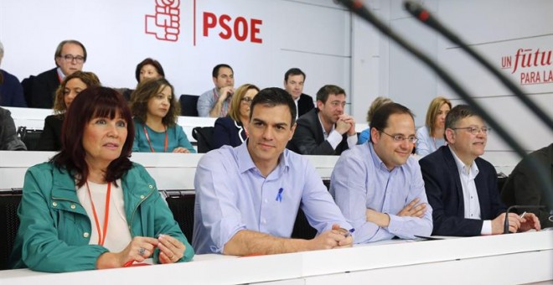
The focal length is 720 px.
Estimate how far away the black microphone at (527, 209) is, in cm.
197.2
